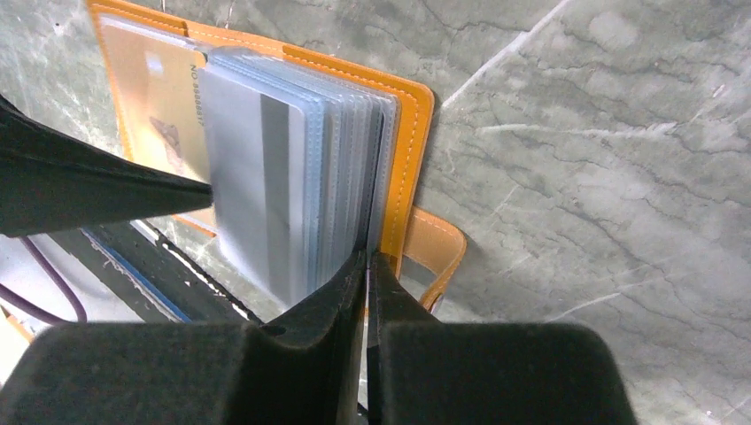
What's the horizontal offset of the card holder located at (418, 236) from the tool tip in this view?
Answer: right by 1.9 centimetres
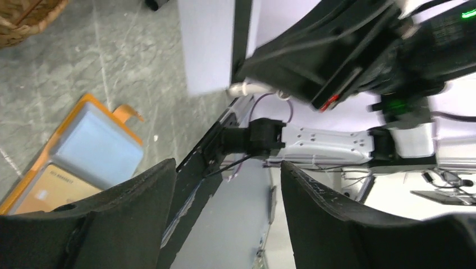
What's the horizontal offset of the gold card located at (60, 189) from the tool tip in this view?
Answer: left by 17.1 centimetres
